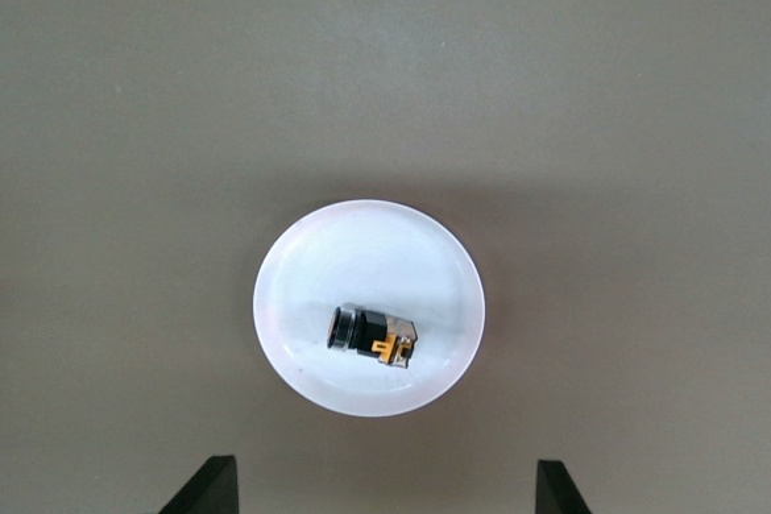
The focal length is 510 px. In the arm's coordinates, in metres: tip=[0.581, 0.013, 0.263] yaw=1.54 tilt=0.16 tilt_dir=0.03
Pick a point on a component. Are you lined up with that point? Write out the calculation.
Component: at (382, 336)
Going straight down, the gripper lands at: (405, 271)
Gap right in the picture ~ -0.018 m
Gap up in the picture ~ -0.044 m
Picture right, in the arm's axes = (cos(yaw), sin(yaw)) = (cos(1.54), sin(1.54)) = (0.031, 1.000)
Picture up, in the arm's axes = (-sin(yaw), cos(yaw)) = (-1.000, 0.031)
Move = gap right * picture right + gap up * picture up = -0.018 * (0.031, 1.000) + (-0.044) * (-1.000, 0.031) = (0.043, -0.019) m
Target = tip + move = (0.581, 0.013) + (0.043, -0.019) = (0.624, -0.006) m
Length of the move = sqrt(0.043**2 + (-0.019)**2) = 0.047 m
Lined up (within 0.02 m)? 0.047 >= 0.02, so no
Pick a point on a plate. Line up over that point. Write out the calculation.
Plate: at (382, 257)
Going straight down, the gripper lands at: (405, 271)
Gap right in the picture ~ -0.017 m
Gap up in the picture ~ 0.011 m
Picture right, in the arm's axes = (cos(yaw), sin(yaw)) = (cos(1.54), sin(1.54)) = (0.031, 1.000)
Picture up, in the arm's axes = (-sin(yaw), cos(yaw)) = (-1.000, 0.031)
Move = gap right * picture right + gap up * picture up = -0.017 * (0.031, 1.000) + 0.011 * (-1.000, 0.031) = (-0.012, -0.017) m
Target = tip + move = (0.581, 0.013) + (-0.012, -0.017) = (0.569, -0.004) m
Length of the move = sqrt((-0.012)**2 + (-0.017)**2) = 0.021 m
Lined up already (within 0.02 m)? 0.021 >= 0.02, so no
